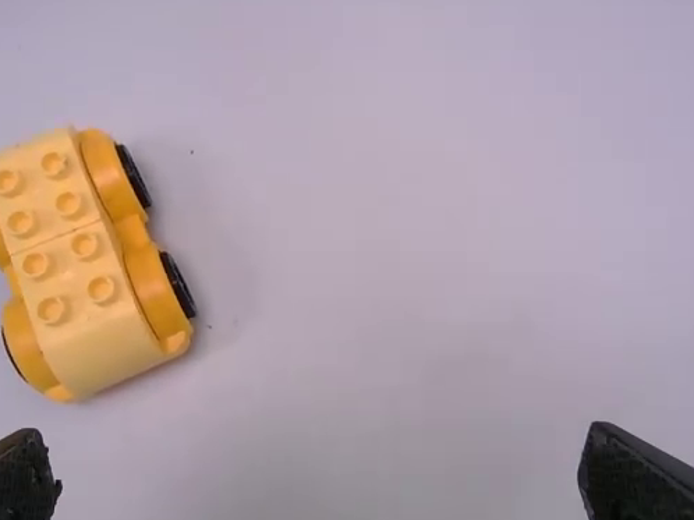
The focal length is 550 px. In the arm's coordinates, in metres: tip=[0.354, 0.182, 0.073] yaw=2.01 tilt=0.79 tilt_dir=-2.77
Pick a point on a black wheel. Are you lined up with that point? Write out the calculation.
Black wheel: at (173, 272)
Where the gripper would land if lowered straight down: (298, 452)
Gap right in the image ≈ -0.044 m
Gap up in the image ≈ 0.058 m
Image right, in the arm's axes = (cos(yaw), sin(yaw)) = (cos(2.01), sin(2.01)) = (-0.425, 0.905)
Image up, in the arm's axes = (-sin(yaw), cos(yaw)) = (-0.905, -0.425)
Move = gap right × image right + gap up × image up = -0.044 × (-0.425, 0.905) + 0.058 × (-0.905, -0.425) = (-0.034, -0.064) m
Target = tip + move = (0.354, 0.182) + (-0.034, -0.064) = (0.320, 0.118) m
Distance to move = √((-0.034)² + (-0.064)²) = 0.072 m
Lined up (within 0.02 m)? 0.072 ≥ 0.02, so no
